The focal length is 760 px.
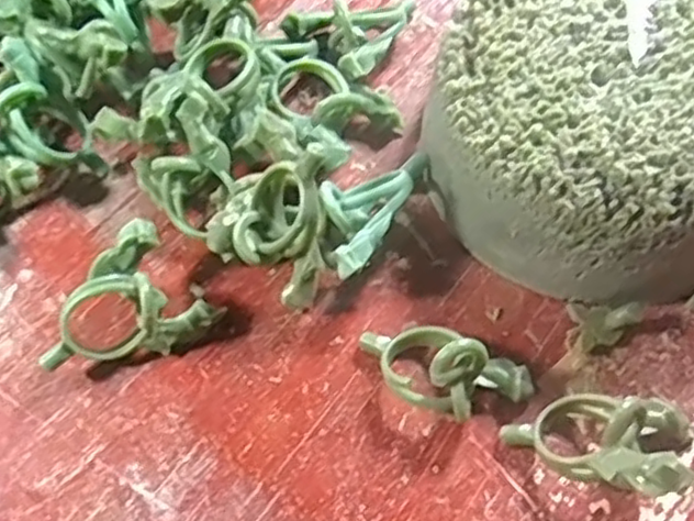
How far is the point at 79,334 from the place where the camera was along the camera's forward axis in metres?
0.23

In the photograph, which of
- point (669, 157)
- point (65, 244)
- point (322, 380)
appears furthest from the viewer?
point (65, 244)

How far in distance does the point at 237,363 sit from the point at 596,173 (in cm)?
11.1

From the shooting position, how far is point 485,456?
7.86 inches

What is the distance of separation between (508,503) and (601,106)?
10.6 centimetres

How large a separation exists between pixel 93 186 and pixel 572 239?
0.15m

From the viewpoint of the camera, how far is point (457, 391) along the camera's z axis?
7.62 inches

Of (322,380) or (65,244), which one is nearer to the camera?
(322,380)

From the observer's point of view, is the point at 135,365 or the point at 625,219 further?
the point at 135,365

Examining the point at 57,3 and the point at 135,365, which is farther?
the point at 57,3

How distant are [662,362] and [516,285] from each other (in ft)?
0.15

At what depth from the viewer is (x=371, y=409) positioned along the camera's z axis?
20.8 centimetres

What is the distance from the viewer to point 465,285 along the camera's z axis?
0.22m

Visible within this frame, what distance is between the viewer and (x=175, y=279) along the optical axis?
0.23m

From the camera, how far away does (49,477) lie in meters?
0.21

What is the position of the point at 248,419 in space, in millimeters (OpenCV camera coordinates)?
(-27, 44, 210)

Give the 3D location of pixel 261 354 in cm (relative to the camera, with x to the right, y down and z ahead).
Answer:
(-2.4, 2.7, 21.8)

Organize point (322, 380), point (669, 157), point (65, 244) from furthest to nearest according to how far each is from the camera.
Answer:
1. point (65, 244)
2. point (322, 380)
3. point (669, 157)

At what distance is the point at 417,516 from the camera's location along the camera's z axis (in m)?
0.20

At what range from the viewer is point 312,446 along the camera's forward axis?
20.5 cm

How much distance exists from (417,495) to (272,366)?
5.4 cm

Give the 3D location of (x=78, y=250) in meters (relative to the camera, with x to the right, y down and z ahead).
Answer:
(-0.083, -0.003, 0.239)

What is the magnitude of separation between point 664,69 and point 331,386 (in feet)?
0.41
